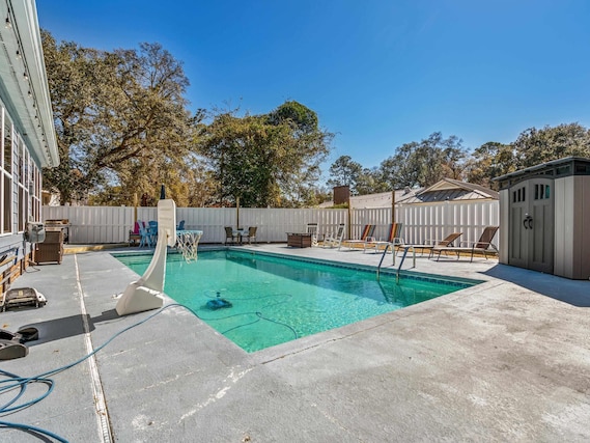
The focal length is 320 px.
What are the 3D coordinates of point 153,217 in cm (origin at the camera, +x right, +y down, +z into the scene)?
(-595, -18, 1322)

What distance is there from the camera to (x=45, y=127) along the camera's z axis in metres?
5.47

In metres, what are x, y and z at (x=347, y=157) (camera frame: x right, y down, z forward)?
(7.22, -8.82, 43.28)

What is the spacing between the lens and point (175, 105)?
51.3ft

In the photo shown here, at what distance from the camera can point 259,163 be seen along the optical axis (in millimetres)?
16765

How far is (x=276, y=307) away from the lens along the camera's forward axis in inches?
202

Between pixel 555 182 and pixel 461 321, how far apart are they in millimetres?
4290

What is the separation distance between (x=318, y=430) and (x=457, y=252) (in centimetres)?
846

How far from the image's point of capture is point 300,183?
18034mm

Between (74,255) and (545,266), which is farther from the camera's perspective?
(74,255)

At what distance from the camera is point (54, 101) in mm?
11795

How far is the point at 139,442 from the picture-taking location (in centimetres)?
138

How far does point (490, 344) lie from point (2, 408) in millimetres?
3264

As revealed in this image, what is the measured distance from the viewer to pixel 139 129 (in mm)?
14569

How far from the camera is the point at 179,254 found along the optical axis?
1145 centimetres

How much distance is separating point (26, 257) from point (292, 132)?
13.8m

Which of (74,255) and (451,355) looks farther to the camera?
(74,255)

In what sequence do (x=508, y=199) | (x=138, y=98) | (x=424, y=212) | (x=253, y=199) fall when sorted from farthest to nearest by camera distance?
(x=253, y=199) → (x=138, y=98) → (x=424, y=212) → (x=508, y=199)

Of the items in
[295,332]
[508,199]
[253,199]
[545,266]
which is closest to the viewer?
[295,332]

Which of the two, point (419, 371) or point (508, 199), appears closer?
point (419, 371)

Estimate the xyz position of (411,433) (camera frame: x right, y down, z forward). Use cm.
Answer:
(54, 98, 146)

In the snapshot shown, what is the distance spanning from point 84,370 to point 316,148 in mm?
16812

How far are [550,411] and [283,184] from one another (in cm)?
1637
